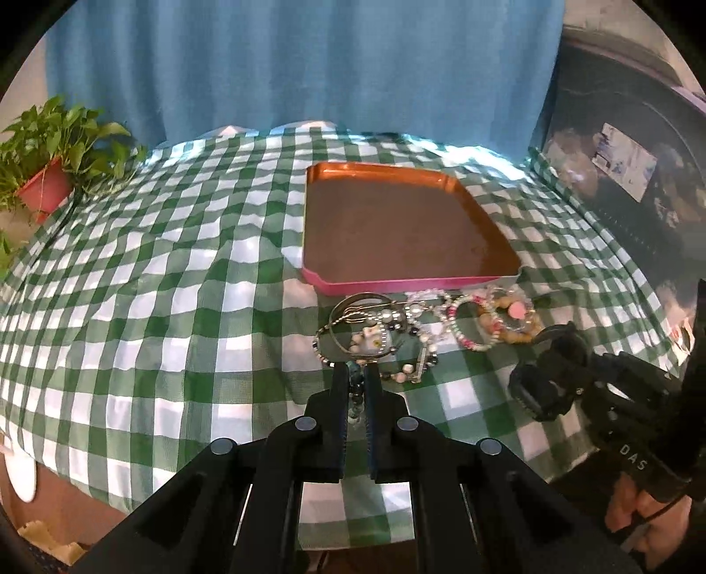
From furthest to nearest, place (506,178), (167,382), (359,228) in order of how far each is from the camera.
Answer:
(506,178), (359,228), (167,382)

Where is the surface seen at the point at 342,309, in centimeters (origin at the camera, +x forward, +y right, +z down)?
(23.9, -1.0, 0.9)

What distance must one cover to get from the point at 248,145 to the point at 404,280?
1.517ft

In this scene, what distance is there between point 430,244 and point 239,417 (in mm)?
273

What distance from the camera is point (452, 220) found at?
35.5 centimetres

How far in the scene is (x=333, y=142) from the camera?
477 millimetres

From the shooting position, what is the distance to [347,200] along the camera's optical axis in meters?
0.36

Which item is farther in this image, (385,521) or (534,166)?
(534,166)

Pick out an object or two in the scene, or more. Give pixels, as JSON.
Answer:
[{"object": "potted plant", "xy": [48, 176]}, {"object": "teal beaded bracelet", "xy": [355, 397]}]

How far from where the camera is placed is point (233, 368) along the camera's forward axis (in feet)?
0.64

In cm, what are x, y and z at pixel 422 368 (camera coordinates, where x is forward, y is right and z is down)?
(20.4, 5.4, 5.5)

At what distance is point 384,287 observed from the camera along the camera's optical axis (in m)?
0.25

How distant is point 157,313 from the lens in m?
0.21

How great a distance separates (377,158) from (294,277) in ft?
1.07

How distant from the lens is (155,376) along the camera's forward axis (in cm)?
17.8

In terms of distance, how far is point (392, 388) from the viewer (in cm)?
20.1

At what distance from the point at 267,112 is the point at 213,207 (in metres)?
0.29
